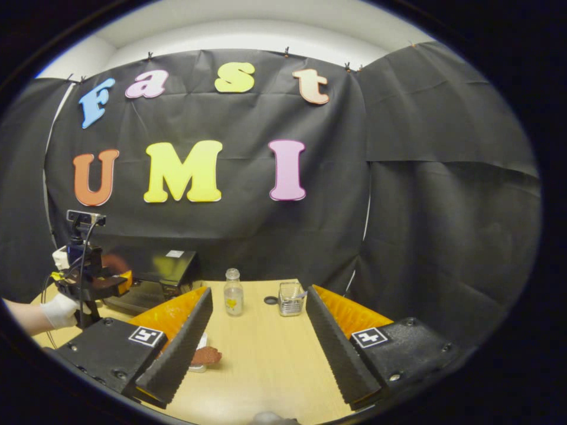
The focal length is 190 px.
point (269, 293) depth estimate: 70.0 cm
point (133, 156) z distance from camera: 61.7 cm
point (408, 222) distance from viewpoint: 68.5 cm
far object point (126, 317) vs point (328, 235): point (328, 235)
